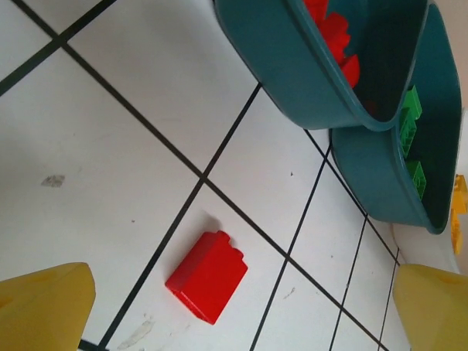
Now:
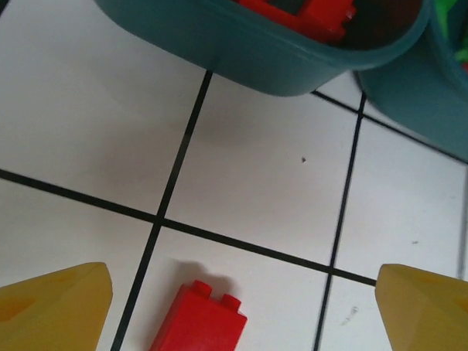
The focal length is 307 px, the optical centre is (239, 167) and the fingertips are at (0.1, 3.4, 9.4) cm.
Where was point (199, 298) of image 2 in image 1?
[225, 242]
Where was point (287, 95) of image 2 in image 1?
[298, 124]
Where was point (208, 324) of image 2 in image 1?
[225, 263]
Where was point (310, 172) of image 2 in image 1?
[293, 184]
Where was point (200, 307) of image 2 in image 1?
[222, 249]
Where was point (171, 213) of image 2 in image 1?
[211, 176]
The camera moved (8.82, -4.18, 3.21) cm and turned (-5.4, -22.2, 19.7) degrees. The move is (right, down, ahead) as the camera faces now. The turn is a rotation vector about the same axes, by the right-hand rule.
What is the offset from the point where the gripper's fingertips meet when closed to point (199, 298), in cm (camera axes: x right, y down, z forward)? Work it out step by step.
Match in image 1: (225, 242)
Lens distortion: small
Without the rotation = (225, 242) rotated by (5.4, 22.2, -19.7) degrees = (368, 196)
Disparity in x = 368 - 199 = 169 px
Pixels from centre = 368 - 239 = 129 px
Depth = (focal length * move right - pixels from centre * move ahead) / disparity = (307 * 8.82 - 129 * 3.21) / 169 = (2707.74 - 414.09) / 169 = 2293.65 / 169 = 13.6 cm
Right of the camera = (x - centre x) * depth / focal length = (199 - 239) * 13.6 / 307 = -1.8 cm
Down from the camera = (y - centre y) * depth / focal length = (298 - 167) * 13.6 / 307 = 5.8 cm
Offset = (right, down, depth) - fingertips = (-1.8, 5.8, 13.6) - (0.1, 3.4, 9.4) = (-1.9, 2.4, 4.2) cm
Would closing now pinch that exact spot? no
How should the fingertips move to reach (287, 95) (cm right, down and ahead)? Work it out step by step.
Match in image 1: (298, 124)
Lens distortion: small
Without the rotation = (298, 124) rotated by (5.4, 22.2, -19.7) degrees = (411, 41)
Disparity in x = 411 - 287 = 124 px
Pixels from centre = 411 - 239 = 172 px
Depth = (focal length * move right - pixels from centre * move ahead) / disparity = (307 * 8.82 - 172 * 3.21) / 124 = (2707.74 - 552.12) / 124 = 2155.62 / 124 = 17.4 cm
Right of the camera = (x - centre x) * depth / focal length = (287 - 239) * 17.4 / 307 = 2.7 cm
Down from the camera = (y - centre y) * depth / focal length = (95 - 167) * 17.4 / 307 = -4.1 cm
Offset = (right, down, depth) - fingertips = (2.7, -4.1, 17.4) - (0.1, 3.4, 9.4) = (2.6, -7.5, 8.0) cm
Would closing now pinch that exact spot? no
